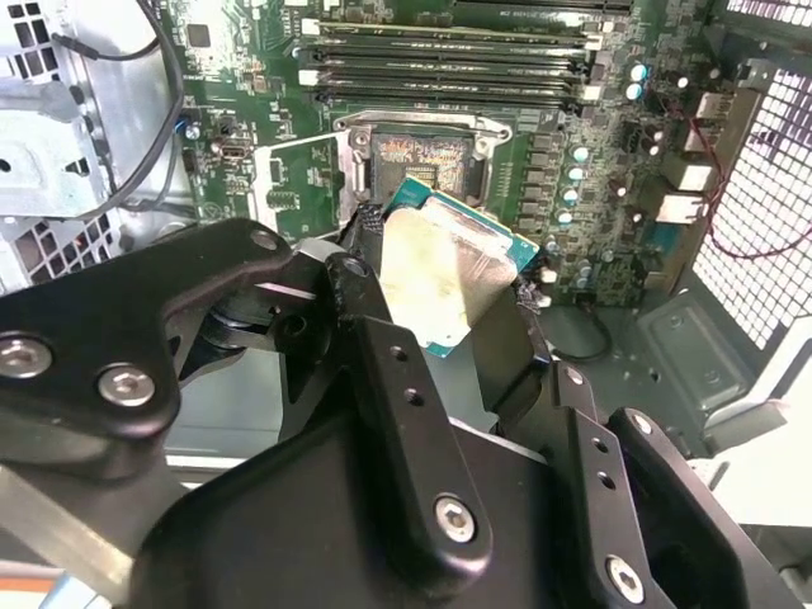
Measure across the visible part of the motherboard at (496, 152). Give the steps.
Actual size ~ 30.0 cm
Endpoints: (183, 152), (704, 152)
Size in the image = 704 - 183 = 521 px
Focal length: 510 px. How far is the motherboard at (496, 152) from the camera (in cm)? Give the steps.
Distance = focal length * actual size / size in the image = 510 * 30.0 / 521 = 29.4 cm
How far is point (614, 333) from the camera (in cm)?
33.5
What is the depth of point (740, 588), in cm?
7.7
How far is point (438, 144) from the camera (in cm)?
29.1
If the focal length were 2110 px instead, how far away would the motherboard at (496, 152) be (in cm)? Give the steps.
Distance = focal length * actual size / size in the image = 2110 * 30.0 / 521 = 121.5 cm
